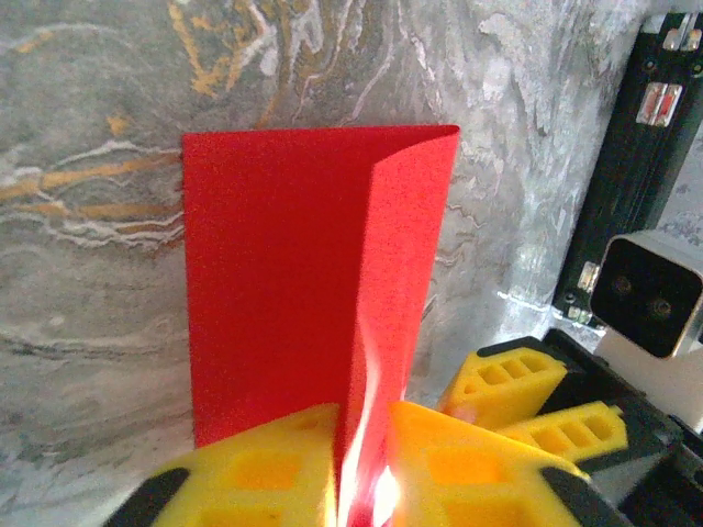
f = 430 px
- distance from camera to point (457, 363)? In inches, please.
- 9.6 in
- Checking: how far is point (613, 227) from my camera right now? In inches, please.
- 16.1 in
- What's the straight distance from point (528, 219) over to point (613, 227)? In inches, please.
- 8.1 in
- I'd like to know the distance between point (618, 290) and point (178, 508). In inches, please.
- 7.5 in
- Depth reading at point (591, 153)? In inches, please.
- 14.2 in
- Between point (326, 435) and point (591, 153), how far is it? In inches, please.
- 14.7 in
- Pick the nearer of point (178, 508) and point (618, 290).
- Point (178, 508)
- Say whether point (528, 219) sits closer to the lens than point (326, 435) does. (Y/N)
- N
